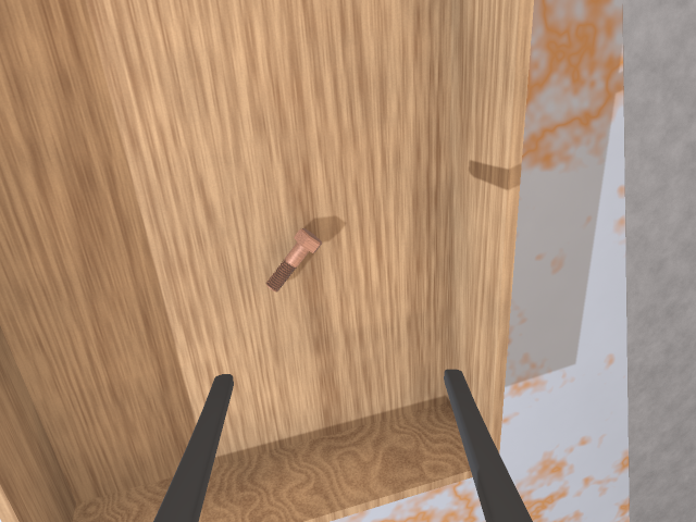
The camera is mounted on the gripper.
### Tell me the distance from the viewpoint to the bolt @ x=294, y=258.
26.4 cm

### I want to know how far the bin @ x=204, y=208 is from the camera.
25.0 cm

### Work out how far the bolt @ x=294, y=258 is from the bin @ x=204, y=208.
4.9 cm

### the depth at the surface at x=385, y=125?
25.9 cm

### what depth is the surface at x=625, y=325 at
37.3 cm

